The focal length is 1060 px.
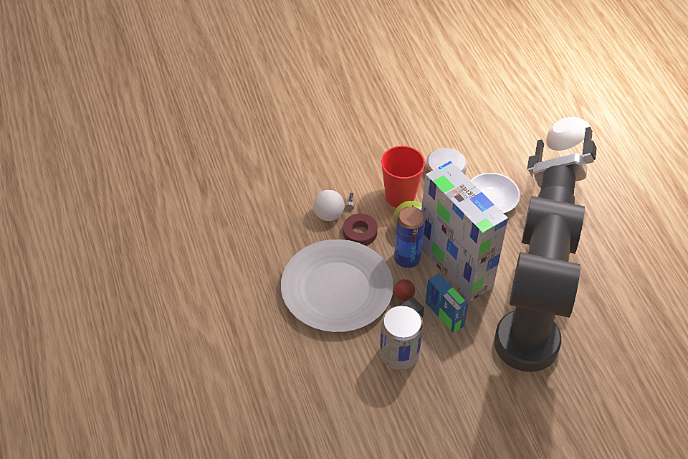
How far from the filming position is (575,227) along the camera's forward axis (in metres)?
1.924

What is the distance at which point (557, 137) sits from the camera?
7.041 ft

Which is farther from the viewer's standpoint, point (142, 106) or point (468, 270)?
point (142, 106)

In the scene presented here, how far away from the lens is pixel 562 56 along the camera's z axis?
2.464 meters

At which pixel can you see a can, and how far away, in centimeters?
(400, 337), 185.7 centimeters

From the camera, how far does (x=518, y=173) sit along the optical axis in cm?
224.1

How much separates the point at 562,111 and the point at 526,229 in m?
0.512

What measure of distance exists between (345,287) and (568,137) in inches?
21.52

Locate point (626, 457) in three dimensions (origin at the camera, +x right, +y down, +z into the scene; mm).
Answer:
(492, 396, 1841)

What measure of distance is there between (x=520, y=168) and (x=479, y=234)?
1.377 feet

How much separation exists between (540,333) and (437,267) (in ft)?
0.934

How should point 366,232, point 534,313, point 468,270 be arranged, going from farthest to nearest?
1. point 366,232
2. point 468,270
3. point 534,313

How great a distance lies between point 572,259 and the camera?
6.900 ft

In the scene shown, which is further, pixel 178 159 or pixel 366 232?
pixel 178 159

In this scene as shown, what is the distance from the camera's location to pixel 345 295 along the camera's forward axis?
6.686 ft

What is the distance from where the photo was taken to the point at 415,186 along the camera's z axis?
2127mm

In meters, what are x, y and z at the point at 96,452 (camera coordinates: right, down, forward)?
(-0.430, 0.386, 1.835)

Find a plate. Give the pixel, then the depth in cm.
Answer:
(337, 285), 205.2 cm

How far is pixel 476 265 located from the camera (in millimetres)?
1944
